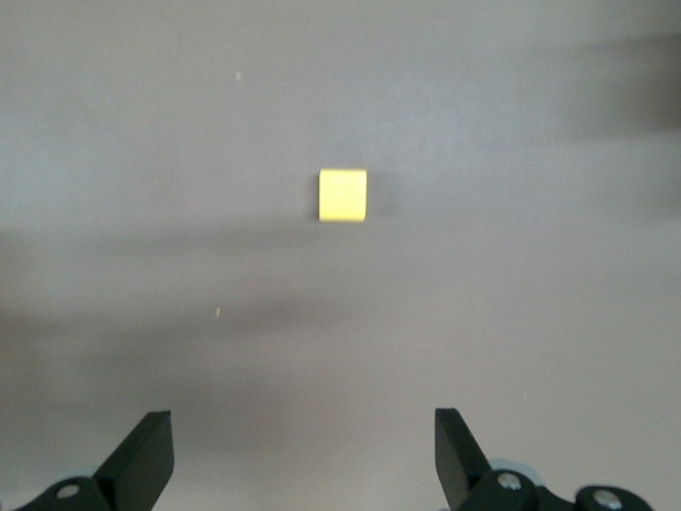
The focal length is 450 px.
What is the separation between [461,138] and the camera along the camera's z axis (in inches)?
19.79

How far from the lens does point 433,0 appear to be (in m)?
0.48

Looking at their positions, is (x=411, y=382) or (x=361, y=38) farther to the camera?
(x=411, y=382)

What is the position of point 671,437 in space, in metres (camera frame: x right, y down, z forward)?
(0.415, 0.228, 0.561)

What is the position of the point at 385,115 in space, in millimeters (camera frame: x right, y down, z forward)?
(50, -156, 500)

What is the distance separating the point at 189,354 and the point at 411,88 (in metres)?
0.41

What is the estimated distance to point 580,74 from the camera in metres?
0.49

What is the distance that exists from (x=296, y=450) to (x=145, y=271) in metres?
0.30

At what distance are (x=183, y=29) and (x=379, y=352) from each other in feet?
1.42

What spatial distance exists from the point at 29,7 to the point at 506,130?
21.58 inches

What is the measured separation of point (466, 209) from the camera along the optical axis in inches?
20.34

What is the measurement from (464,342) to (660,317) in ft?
0.77

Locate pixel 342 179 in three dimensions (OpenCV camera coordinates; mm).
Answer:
(2, -80, 470)

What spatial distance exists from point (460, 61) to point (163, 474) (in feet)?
1.59

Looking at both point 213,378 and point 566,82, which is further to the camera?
point 213,378

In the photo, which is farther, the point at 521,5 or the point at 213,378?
the point at 213,378

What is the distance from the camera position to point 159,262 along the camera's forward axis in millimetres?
533

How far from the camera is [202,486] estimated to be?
0.59m

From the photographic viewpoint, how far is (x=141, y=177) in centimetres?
51.6

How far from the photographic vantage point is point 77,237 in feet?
1.74

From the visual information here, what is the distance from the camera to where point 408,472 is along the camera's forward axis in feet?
1.89
